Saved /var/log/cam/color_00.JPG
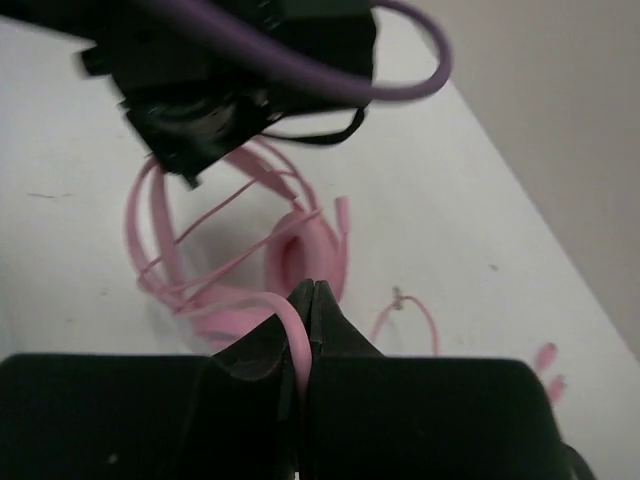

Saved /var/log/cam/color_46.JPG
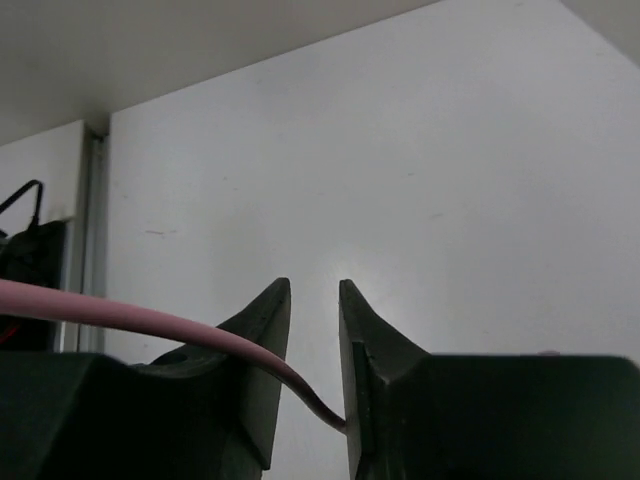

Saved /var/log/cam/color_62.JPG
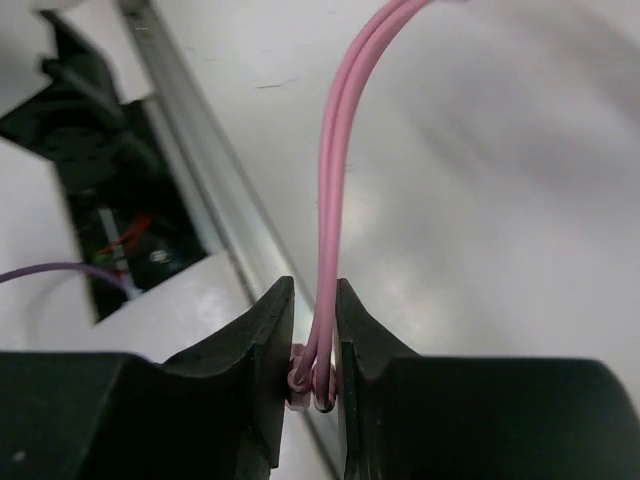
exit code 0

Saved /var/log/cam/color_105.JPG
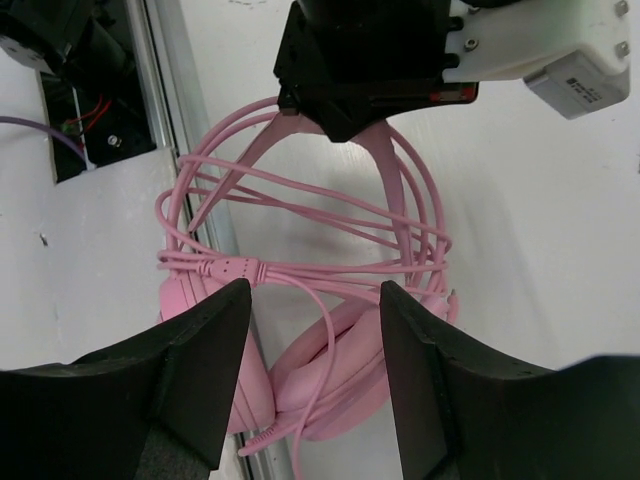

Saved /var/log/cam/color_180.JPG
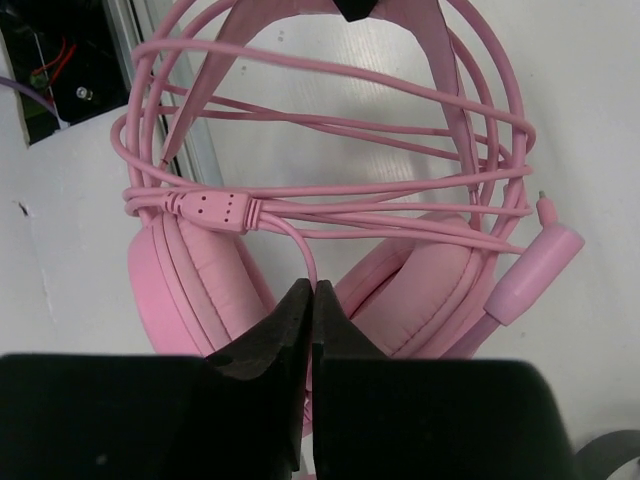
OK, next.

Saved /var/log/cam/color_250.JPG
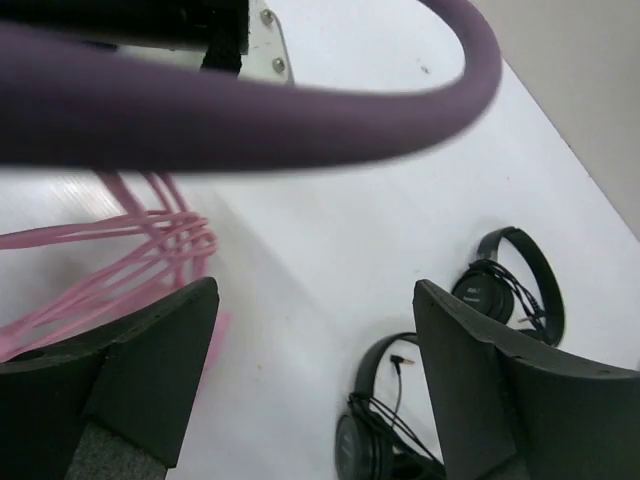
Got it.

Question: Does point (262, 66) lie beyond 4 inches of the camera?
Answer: yes

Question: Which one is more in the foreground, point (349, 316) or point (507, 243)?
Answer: point (349, 316)

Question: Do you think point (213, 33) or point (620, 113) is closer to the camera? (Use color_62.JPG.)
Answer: point (620, 113)

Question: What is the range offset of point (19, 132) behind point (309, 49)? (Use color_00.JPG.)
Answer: 10.6 inches

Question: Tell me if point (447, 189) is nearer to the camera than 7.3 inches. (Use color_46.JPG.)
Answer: no

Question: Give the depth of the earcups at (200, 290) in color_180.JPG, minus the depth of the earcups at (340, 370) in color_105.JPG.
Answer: -2.7 inches

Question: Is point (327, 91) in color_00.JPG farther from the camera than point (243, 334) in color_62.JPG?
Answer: yes

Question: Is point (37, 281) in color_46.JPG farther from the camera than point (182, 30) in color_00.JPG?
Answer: yes

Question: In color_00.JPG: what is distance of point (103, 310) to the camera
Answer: 15.7 inches

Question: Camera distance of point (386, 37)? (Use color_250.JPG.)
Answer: 19.6 inches

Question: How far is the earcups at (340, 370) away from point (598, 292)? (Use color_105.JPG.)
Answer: 10.5 inches

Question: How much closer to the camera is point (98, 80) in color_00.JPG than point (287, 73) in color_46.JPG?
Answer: 4.2 inches

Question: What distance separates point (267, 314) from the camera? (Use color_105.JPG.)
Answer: 14.4 inches

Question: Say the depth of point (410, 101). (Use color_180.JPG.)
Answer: 12.1 inches

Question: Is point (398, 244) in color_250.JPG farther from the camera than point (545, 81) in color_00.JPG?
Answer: no

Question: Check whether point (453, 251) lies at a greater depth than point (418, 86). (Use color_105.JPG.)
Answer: yes

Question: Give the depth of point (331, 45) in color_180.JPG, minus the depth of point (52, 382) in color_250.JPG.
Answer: 10.0 inches

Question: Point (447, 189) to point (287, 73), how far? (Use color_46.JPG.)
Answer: 12.3 inches

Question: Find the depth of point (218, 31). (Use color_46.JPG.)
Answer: 22.2 inches

